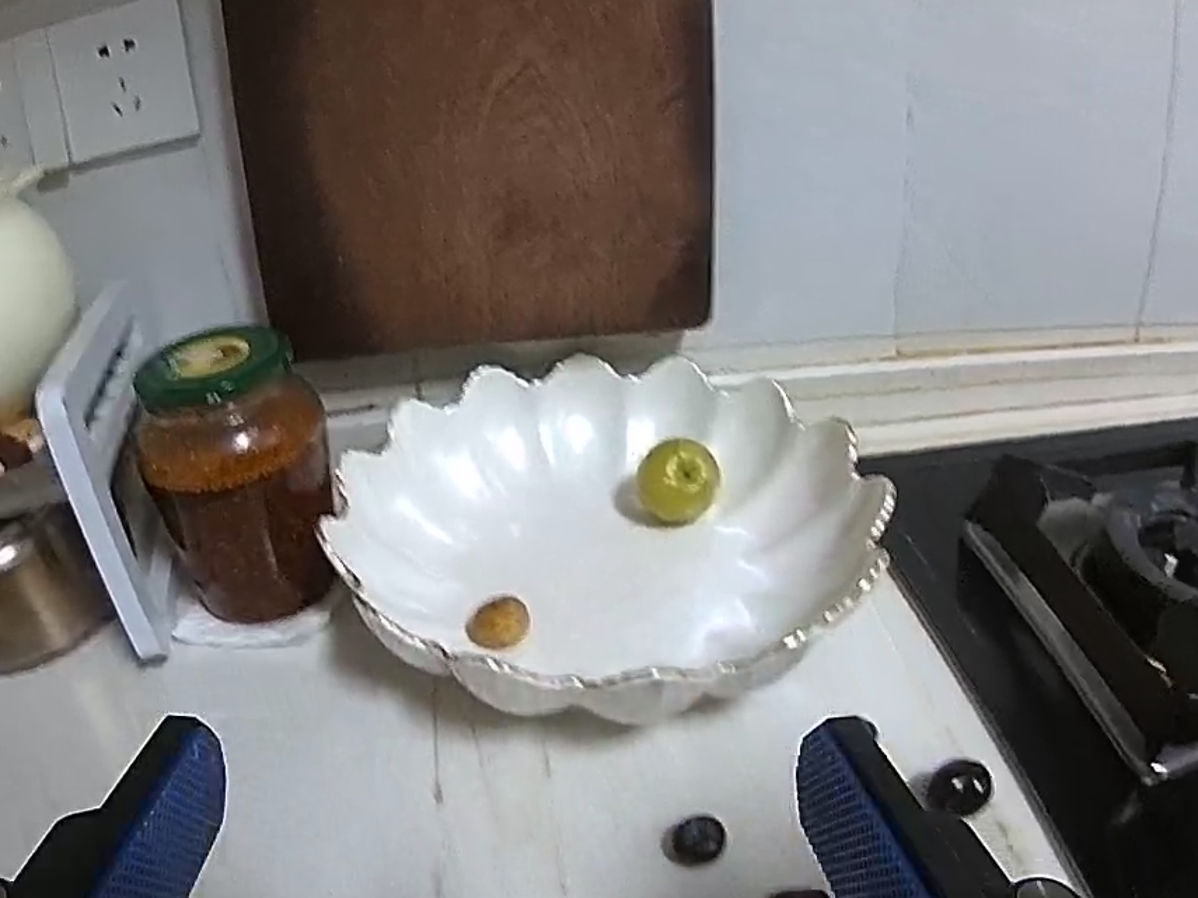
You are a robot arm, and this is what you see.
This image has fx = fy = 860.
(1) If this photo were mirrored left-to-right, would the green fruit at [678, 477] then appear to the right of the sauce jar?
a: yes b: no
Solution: b
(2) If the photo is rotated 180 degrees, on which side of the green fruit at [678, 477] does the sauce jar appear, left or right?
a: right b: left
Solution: a
